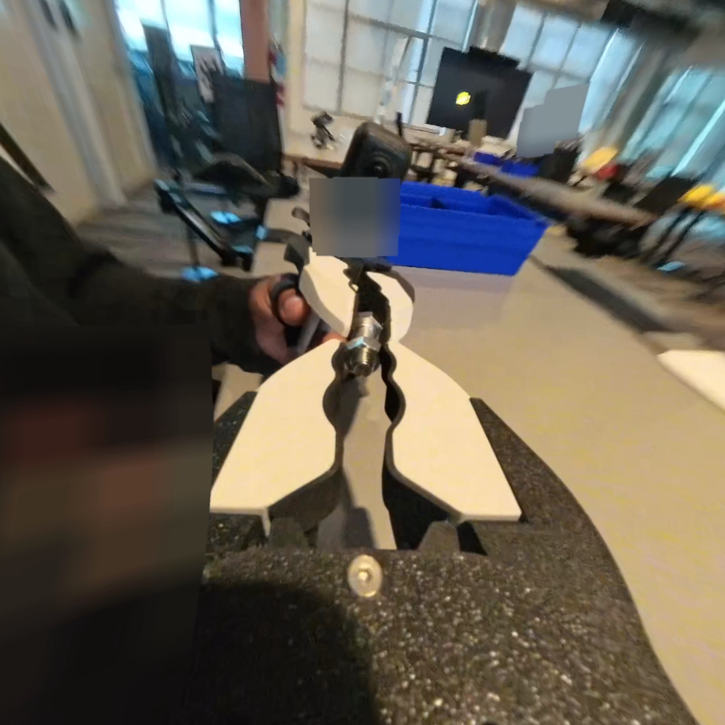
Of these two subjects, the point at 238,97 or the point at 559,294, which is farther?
the point at 238,97

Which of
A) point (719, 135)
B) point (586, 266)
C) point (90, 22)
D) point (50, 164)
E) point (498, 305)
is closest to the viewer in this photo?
point (498, 305)

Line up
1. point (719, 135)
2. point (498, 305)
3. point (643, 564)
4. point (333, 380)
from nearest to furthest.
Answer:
point (333, 380) < point (643, 564) < point (498, 305) < point (719, 135)

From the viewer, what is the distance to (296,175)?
79.64 inches

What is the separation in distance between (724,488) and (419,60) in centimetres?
694.7

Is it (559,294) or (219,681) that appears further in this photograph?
(559,294)

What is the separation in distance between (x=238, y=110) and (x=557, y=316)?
8.462 feet

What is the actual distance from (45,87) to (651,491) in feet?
11.536

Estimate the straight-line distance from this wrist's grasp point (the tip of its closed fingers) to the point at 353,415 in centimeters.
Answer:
13.9

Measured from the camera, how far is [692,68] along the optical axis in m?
4.645

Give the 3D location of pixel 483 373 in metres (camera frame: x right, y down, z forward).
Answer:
(0.136, 0.012, 0.341)

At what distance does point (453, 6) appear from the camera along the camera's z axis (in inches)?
185.00

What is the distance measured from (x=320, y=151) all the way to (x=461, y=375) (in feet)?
6.691

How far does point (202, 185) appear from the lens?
50.2cm

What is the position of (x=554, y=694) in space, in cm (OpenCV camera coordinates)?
(2.4, 4.1, 3.8)

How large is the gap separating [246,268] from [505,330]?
1.528 ft

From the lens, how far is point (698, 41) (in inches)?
178.58

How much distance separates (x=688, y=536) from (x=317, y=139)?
2.385m

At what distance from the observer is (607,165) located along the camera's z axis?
439.6cm

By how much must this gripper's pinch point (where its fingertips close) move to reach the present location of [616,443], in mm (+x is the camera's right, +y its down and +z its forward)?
(241, 87, 145)

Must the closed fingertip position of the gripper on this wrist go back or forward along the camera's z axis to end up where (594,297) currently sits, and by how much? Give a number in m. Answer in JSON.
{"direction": "forward", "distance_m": 0.424}

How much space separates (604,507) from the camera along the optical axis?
0.234m

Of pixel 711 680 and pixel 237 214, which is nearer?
pixel 711 680

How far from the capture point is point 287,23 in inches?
184.76

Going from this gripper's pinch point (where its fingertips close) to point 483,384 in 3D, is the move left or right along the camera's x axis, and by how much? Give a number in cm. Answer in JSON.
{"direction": "right", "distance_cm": 13.0}

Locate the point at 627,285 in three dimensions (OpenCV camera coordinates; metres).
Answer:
(0.562, -0.163, 0.646)

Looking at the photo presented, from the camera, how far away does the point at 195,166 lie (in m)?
0.474
